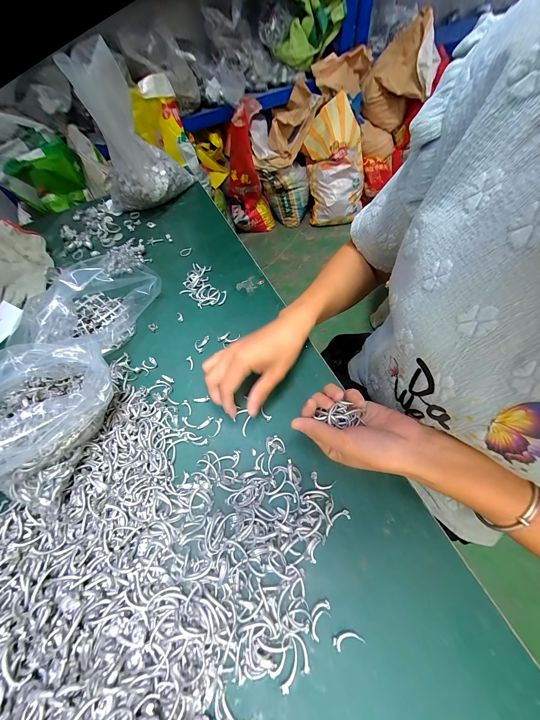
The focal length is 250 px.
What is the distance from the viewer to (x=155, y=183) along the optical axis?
0.497 meters

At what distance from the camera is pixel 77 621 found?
213 millimetres

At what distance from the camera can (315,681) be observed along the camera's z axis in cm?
20.0

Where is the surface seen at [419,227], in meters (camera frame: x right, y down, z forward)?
(0.126, -0.112, 0.210)

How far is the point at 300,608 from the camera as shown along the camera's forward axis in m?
0.219

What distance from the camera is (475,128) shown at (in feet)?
0.540

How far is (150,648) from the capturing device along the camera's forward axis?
20.9cm

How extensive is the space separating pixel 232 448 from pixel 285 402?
3.29 inches

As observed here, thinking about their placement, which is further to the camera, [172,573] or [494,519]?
[172,573]

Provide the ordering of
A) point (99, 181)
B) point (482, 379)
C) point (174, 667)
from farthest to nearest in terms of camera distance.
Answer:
point (99, 181) > point (174, 667) > point (482, 379)

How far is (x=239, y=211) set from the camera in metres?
1.539

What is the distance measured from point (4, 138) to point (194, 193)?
1.083 m

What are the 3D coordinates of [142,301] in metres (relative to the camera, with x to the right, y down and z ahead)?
(-0.194, -0.088, 0.378)

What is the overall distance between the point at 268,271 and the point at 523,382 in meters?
1.421

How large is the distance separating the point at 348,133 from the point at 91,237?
1554mm

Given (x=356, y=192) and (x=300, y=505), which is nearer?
(x=300, y=505)

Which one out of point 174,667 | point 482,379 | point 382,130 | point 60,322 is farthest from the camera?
point 382,130

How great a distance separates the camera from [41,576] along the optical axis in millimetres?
232

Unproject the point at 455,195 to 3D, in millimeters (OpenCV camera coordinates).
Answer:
(139, -124, 187)

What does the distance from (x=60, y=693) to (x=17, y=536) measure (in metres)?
0.140

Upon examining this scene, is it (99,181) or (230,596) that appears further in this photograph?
(99,181)

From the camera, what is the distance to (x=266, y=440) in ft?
0.951

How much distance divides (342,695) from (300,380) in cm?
26.7
